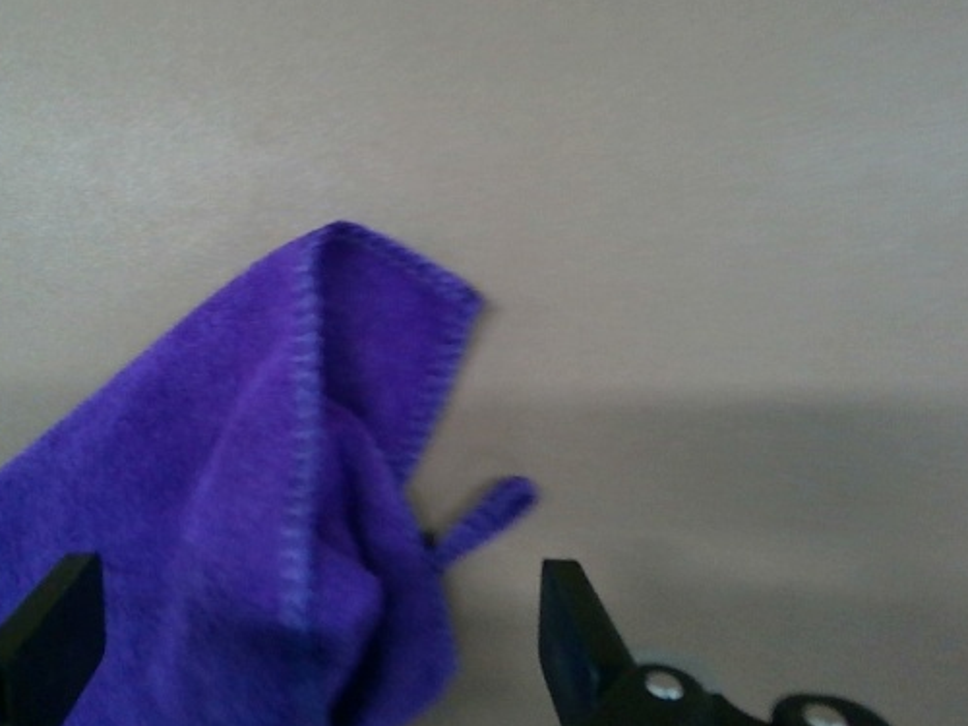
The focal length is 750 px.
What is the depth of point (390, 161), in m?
0.19
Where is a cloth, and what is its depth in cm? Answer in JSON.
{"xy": [233, 473], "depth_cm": 17.3}
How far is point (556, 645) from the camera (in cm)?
13.4
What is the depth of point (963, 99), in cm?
17.5
